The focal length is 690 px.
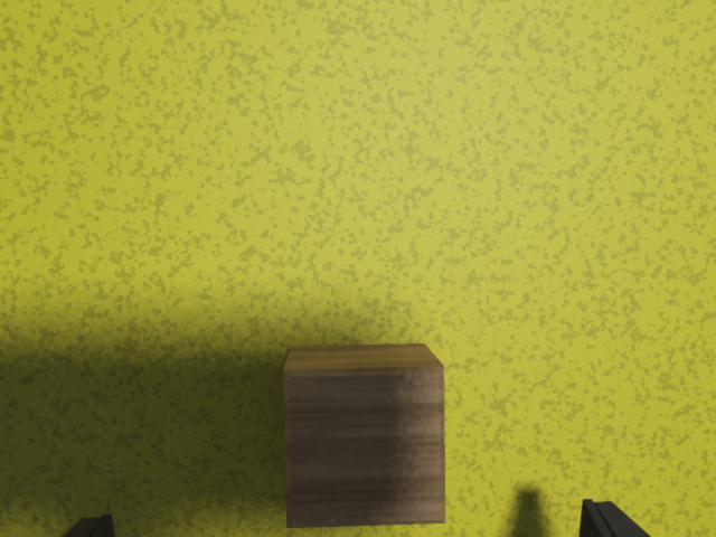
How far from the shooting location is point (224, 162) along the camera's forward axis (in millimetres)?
106

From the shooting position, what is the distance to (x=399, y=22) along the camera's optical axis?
10.6 cm

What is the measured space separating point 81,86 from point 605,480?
10.2cm

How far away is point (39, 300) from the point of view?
0.347ft

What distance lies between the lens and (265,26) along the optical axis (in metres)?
0.105

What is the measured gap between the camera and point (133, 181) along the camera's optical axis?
4.15 inches

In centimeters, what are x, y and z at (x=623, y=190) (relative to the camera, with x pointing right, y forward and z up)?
(4.2, 10.9, 1.2)

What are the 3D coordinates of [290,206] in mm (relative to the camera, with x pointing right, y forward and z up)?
(-10, 107, 10)

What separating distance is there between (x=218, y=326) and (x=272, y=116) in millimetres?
33

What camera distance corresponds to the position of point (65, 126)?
0.344ft

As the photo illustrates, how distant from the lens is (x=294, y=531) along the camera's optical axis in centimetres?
10.9

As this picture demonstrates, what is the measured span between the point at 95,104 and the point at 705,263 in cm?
9.8

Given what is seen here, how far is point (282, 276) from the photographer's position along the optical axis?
0.107m

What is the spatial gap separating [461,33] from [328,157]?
0.092 feet

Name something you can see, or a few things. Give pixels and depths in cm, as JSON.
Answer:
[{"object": "block", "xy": [364, 435], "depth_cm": 8.8}]
